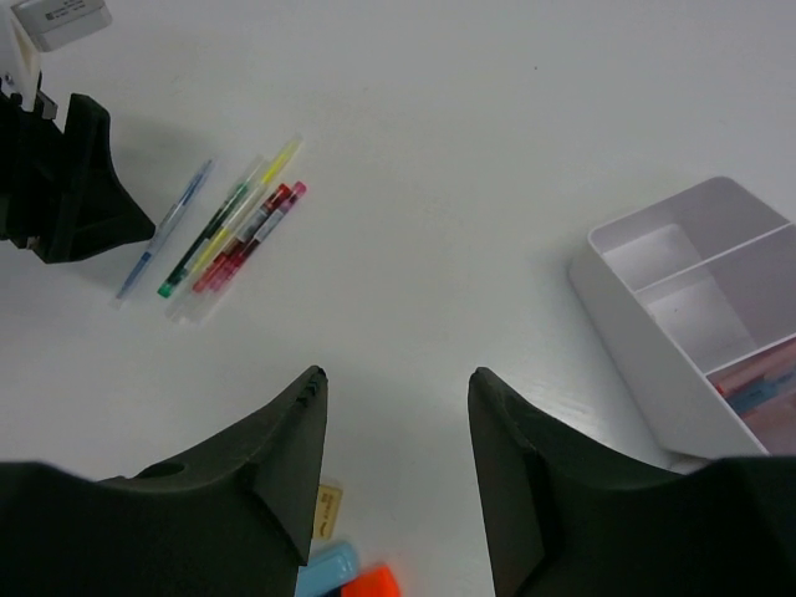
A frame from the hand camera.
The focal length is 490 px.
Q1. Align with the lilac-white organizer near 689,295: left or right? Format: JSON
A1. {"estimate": "right"}

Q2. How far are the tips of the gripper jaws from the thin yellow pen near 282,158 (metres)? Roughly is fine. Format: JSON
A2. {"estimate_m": 0.31}

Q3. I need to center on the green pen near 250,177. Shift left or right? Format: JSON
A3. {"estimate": "left"}

